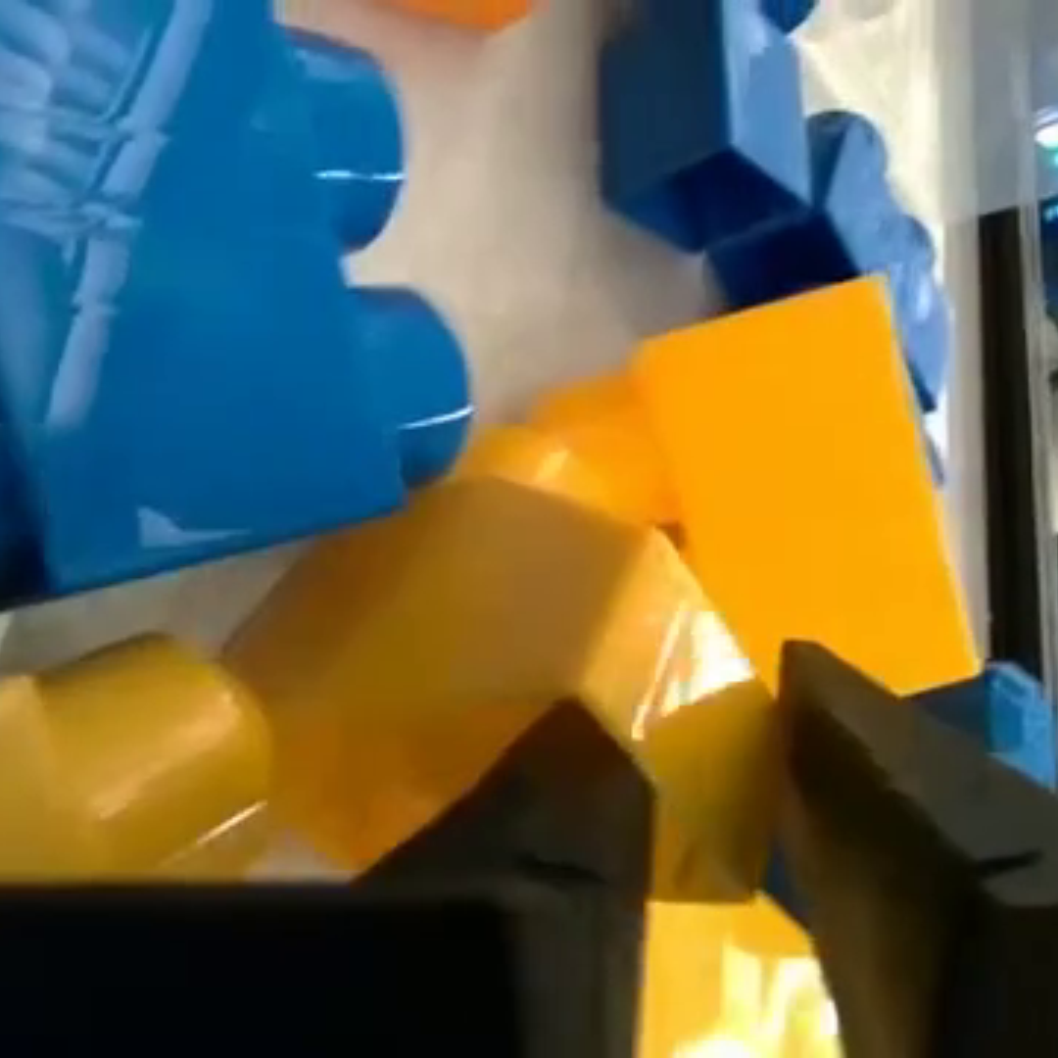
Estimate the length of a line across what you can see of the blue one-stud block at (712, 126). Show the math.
Real size ≈ 4.1 cm
Endpoints: (601, 126), (800, 126)
Size in pixels = 800 - 601 = 199 px
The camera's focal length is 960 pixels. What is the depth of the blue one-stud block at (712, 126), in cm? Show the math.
Distance = focal length · real size / size in pixels = 960 · 4.1 / 199 = 19.8 cm
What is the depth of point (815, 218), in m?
0.20
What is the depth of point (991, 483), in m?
0.35
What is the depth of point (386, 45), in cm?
15.8
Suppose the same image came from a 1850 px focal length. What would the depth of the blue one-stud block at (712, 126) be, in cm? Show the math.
Distance = focal length · real size / size in pixels = 1850 · 4.1 / 199 = 38.1 cm
